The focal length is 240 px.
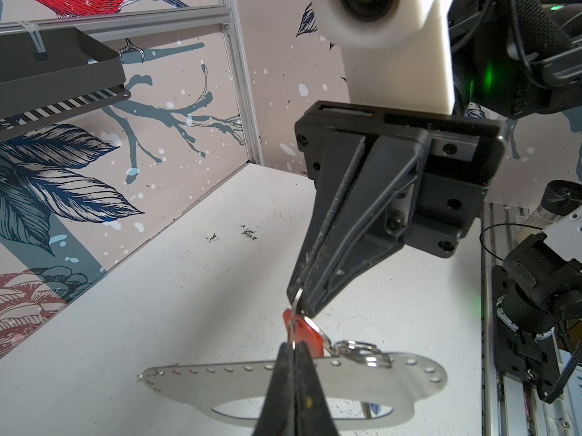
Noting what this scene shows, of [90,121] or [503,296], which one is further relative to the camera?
[90,121]

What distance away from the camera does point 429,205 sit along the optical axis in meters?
0.135

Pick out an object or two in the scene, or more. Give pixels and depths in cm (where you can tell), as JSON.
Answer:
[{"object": "keys", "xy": [298, 320], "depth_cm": 10.6}, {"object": "red tag", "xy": [312, 340]}, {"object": "keyring", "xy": [364, 353]}]

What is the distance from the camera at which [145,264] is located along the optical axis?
57.2 cm

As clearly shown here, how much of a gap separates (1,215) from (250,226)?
450 millimetres

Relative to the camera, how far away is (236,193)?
75.7cm

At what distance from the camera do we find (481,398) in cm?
33.9

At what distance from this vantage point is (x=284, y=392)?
0.070 meters

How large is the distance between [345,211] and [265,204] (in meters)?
0.604

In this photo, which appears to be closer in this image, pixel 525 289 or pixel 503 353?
pixel 525 289

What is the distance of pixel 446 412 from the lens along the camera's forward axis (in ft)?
1.083

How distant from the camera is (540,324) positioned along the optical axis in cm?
35.5

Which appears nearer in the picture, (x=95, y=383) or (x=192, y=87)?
(x=95, y=383)

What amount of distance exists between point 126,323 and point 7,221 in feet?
0.871

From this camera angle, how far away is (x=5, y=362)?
43.3cm

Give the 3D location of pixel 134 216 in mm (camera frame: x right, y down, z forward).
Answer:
(-395, -4, 624)

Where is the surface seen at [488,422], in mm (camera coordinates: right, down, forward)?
(255, 246, 321)

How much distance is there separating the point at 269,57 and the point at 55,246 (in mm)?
667
